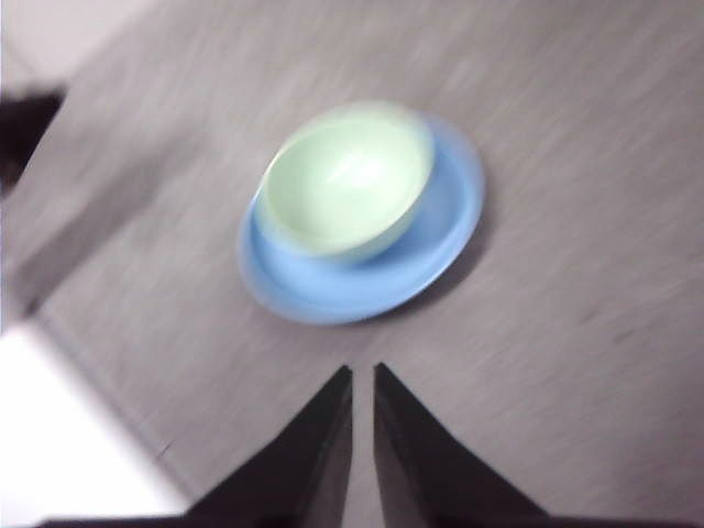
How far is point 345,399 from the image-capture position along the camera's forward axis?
103 millimetres

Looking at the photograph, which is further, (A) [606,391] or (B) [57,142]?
(B) [57,142]

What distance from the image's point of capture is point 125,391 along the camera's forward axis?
1.319 feet

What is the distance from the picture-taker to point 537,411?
31.5cm

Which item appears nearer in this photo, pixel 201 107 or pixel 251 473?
pixel 251 473

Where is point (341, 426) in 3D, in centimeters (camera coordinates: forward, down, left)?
(9.6, 3.2, 0.4)

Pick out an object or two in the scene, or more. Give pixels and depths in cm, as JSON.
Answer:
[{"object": "bowl", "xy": [349, 182], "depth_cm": 44.5}, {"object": "plate", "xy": [329, 288], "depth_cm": 40.0}]

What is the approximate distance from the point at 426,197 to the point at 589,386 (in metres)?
0.194

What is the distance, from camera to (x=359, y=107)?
51.8cm

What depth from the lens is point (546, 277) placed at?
0.362m

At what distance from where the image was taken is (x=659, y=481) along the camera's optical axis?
0.280 meters

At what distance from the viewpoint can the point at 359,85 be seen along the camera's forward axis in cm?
53.6

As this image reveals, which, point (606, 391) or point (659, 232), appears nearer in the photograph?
point (606, 391)

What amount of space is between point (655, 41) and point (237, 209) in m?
0.422

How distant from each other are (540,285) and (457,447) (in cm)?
29.9

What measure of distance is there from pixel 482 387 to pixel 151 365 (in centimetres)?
26.5

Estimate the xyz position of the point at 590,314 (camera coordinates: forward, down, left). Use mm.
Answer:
(340, 35, -156)

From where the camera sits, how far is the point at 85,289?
0.474 m
